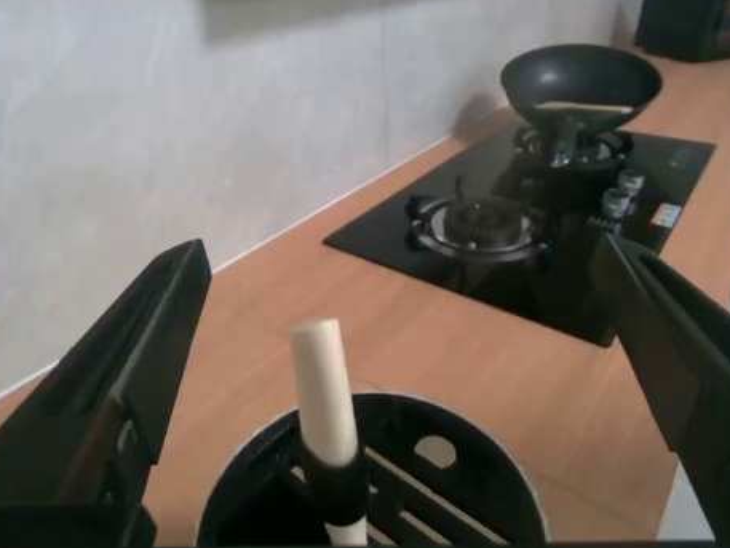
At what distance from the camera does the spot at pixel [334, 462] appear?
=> 160 millimetres
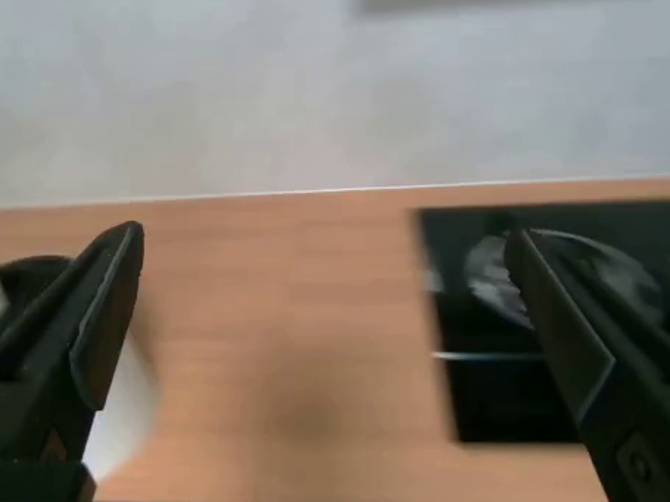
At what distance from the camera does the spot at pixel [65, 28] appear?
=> 704 millimetres
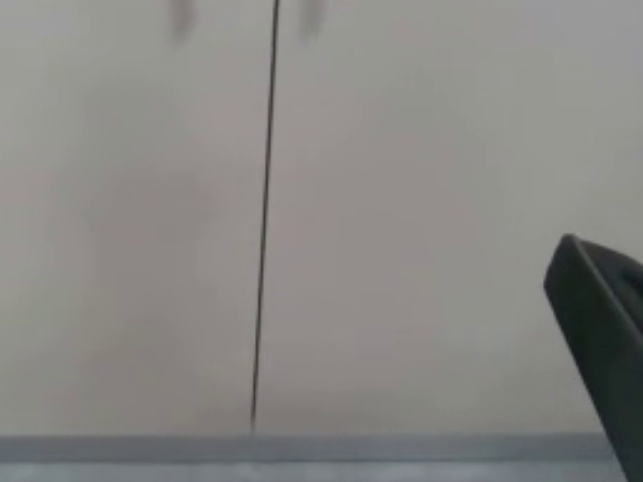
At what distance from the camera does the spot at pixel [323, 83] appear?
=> 557 millimetres
